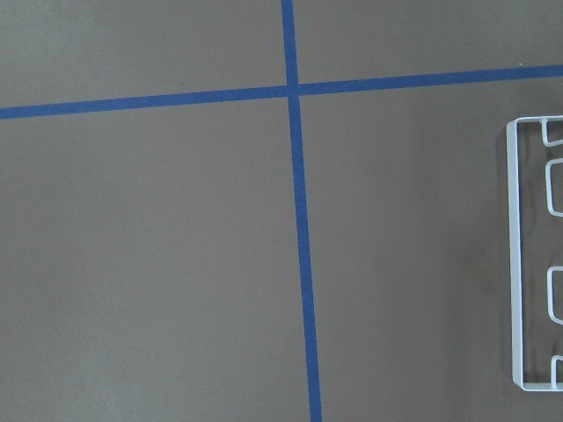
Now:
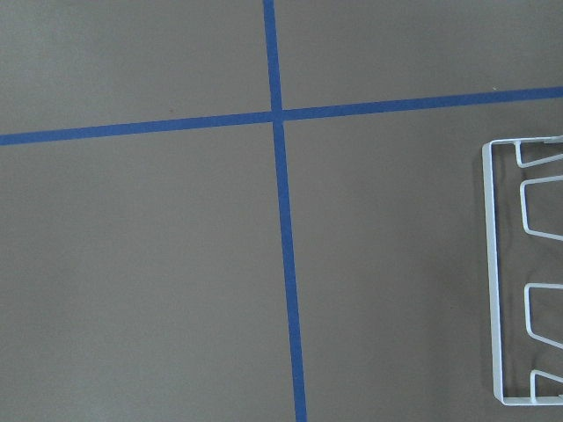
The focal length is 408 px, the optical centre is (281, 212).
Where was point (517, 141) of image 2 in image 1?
[544, 119]
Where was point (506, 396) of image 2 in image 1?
[526, 381]
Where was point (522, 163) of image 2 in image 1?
[549, 142]
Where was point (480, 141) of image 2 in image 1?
[505, 119]
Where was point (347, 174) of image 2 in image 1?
[365, 152]
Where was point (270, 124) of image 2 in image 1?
[285, 99]
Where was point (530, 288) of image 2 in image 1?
[554, 272]
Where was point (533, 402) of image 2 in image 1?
[554, 388]
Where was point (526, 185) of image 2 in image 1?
[552, 165]
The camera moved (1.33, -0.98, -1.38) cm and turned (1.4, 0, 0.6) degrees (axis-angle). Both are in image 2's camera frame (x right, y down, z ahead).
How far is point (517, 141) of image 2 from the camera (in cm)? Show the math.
In image 1: (544, 119)
Lens distortion: small
Without the rotation = (544, 119) rotated by (-1.4, 0, -0.6) degrees = (542, 127)
Disparity in x = 542 − 517 = 25 px
Pixels from centre = 542 − 281 = 261 px
Depth = (focal length × move right − pixels from centre × move ahead) ÷ disparity = (408 × 1.33 − 261 × (-1.38)) ÷ 25 = (542.64 − (-360.18)) ÷ 25 = 902.82 ÷ 25 = 36.1 cm
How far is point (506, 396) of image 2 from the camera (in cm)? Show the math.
In image 1: (526, 381)
Lens distortion: small
Without the rotation = (526, 381) rotated by (-1.4, 0, -0.6) degrees = (530, 390)
Disparity in x = 530 − 506 = 24 px
Pixels from centre = 530 − 281 = 249 px
Depth = (focal length × move right − pixels from centre × move ahead) ÷ disparity = (408 × 1.33 − 249 × (-1.38)) ÷ 24 = (542.64 − (-343.62)) ÷ 24 = 886.26 ÷ 24 = 36.9 cm
